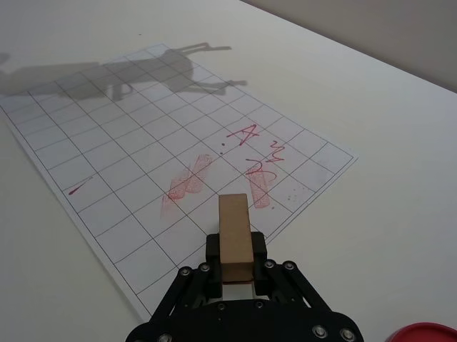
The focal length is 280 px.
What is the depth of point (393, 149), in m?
0.260
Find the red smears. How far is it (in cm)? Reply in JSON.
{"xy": [187, 179], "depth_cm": 23.6}
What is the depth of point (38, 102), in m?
0.297
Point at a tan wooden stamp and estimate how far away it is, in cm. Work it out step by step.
Location: (235, 231)
Edge pixels: (233, 193), (237, 280)
Size in pixels = √((237 − 233)² + (280 − 193)²) = 87 px
True size ≈ 5.2 cm
Depth = focal length × true size ÷ size in pixels = 280 × 5.2 ÷ 87 = 16.7 cm
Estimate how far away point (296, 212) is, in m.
0.217
